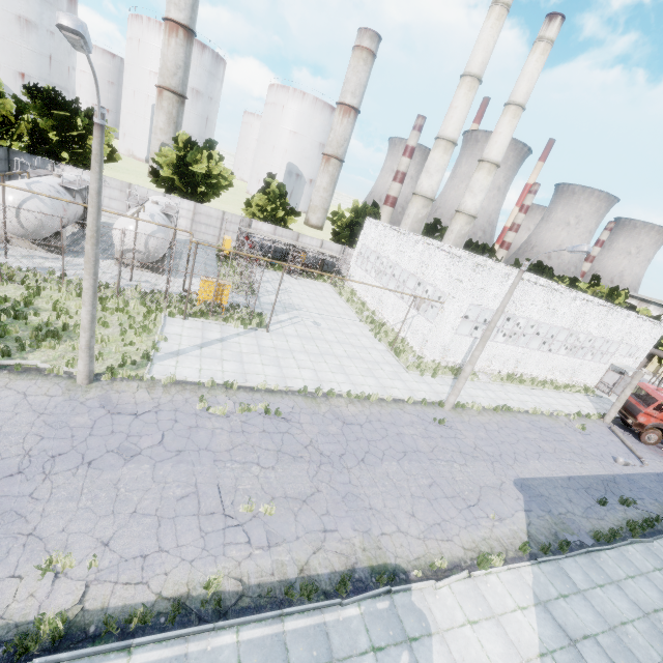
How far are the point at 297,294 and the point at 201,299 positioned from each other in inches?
433

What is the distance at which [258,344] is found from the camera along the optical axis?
19.0m

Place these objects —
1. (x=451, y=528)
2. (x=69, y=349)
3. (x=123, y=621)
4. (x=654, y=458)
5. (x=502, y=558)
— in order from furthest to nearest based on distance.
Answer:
(x=654, y=458)
(x=69, y=349)
(x=451, y=528)
(x=502, y=558)
(x=123, y=621)

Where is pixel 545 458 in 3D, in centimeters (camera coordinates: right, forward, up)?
(1151, 1784, -683)

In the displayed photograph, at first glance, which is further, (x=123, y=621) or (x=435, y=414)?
(x=435, y=414)

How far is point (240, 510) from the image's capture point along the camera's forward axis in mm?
9539

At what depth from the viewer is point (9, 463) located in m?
8.70

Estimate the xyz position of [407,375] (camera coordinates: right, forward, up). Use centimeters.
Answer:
(501, 2180, -289)

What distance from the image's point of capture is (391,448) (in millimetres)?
14406

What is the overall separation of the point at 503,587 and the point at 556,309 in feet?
75.3

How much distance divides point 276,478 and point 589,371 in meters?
34.2

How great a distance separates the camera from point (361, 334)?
1024 inches

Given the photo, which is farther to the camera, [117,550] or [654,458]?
[654,458]

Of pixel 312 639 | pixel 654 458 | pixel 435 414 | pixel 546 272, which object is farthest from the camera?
pixel 546 272

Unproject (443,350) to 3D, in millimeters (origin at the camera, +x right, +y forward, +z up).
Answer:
(8397, 24766, -1432)

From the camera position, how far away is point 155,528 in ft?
27.6

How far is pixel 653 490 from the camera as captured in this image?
18469 mm

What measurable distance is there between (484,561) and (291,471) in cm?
663

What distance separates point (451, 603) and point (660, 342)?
147ft

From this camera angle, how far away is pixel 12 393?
10711 millimetres

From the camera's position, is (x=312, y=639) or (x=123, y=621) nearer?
(x=123, y=621)

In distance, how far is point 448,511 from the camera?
12148 millimetres

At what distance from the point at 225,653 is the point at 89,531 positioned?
13.7 feet
